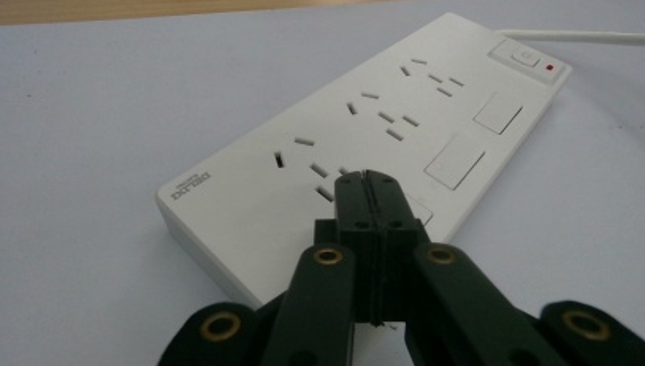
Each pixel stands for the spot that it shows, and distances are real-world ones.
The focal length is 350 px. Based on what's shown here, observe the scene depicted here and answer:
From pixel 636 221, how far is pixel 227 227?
7.34 inches

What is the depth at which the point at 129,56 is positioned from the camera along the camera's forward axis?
8.08 inches

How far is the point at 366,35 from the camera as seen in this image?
24.3cm

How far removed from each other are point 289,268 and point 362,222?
35mm

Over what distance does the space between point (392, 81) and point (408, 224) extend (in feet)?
0.363

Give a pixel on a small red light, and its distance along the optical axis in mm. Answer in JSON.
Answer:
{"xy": [550, 67], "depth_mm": 190}

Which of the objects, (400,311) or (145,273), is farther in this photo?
(145,273)

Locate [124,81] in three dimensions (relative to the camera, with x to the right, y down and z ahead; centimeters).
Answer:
(-11.0, -5.6, 19.1)

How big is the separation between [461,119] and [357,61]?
0.301ft

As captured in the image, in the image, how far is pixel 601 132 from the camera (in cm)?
20.0

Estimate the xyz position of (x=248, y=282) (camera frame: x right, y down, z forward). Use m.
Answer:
(-0.022, 0.030, 0.102)

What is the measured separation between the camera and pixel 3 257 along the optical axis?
0.415ft

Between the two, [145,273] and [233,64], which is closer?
[145,273]

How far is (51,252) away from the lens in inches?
5.07

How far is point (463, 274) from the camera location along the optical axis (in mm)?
65

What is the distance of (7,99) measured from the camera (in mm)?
175

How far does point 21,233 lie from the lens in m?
0.133

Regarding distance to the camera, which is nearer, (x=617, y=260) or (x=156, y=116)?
(x=617, y=260)
